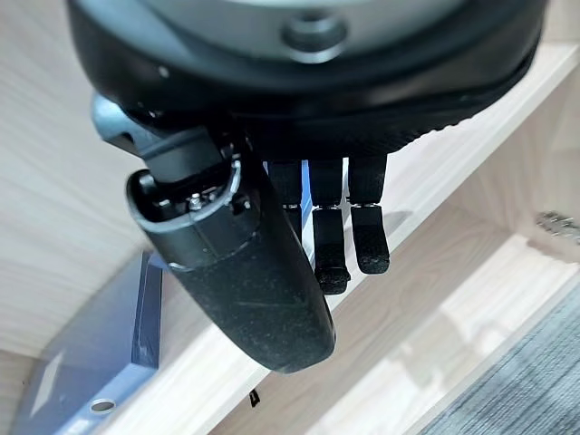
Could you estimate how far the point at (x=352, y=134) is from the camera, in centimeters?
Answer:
7.6 cm
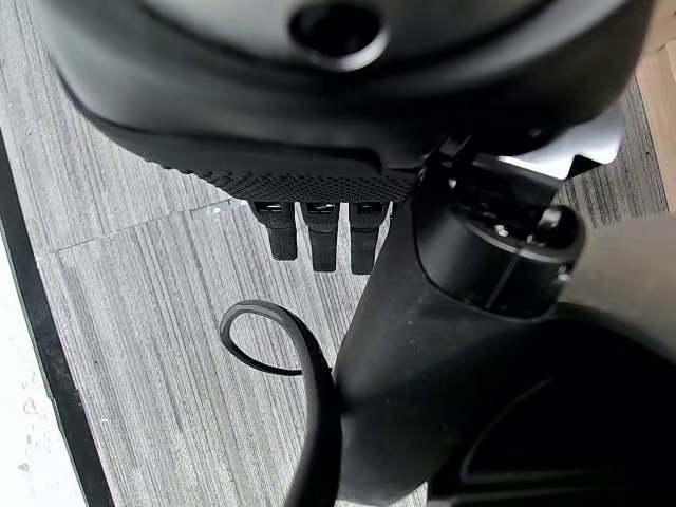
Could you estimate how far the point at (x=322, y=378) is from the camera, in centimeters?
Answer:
9.2 cm
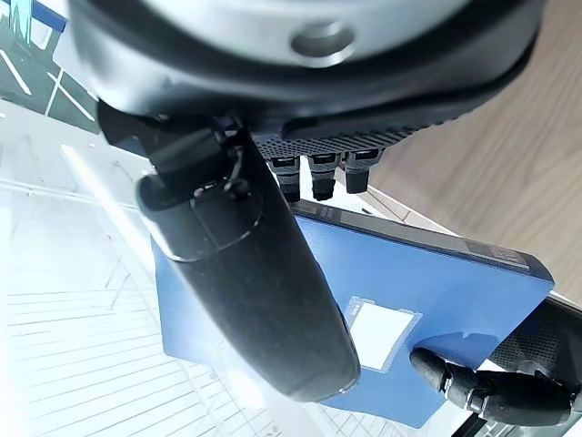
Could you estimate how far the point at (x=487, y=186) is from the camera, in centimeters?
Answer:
37.8 cm
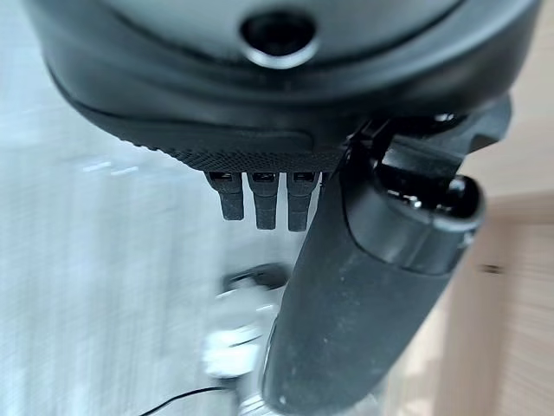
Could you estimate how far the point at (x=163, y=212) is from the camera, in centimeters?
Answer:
62.4 cm
